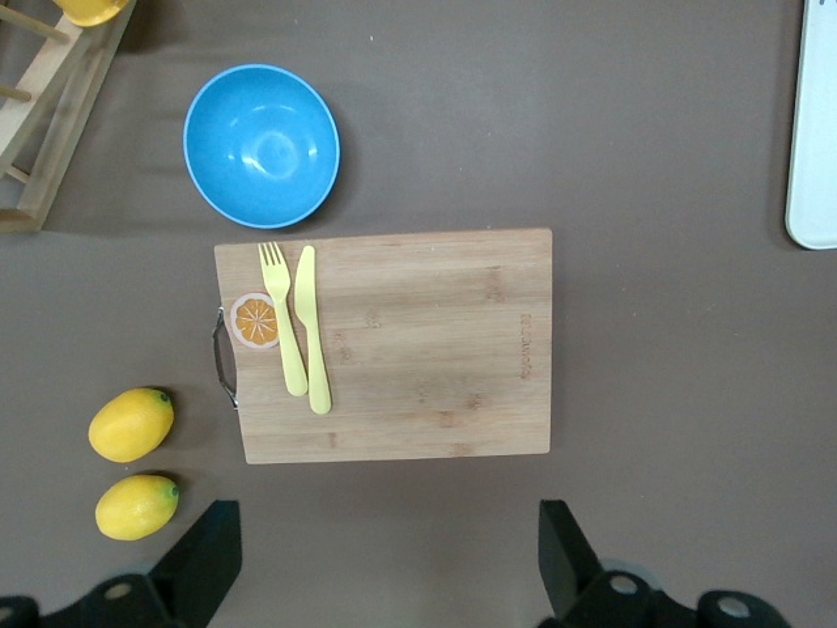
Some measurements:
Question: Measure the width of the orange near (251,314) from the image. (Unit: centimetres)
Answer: 4.5 centimetres wide.

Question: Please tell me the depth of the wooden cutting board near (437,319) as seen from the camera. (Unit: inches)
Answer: The wooden cutting board near (437,319) sits about 20.0 inches away.

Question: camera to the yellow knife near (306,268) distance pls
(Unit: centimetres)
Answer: Maybe 49.6 centimetres.

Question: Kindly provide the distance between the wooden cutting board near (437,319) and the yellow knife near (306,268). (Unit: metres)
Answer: I get 0.138 metres.

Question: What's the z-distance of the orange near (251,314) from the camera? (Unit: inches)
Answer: The camera is 19.9 inches from the orange near (251,314).

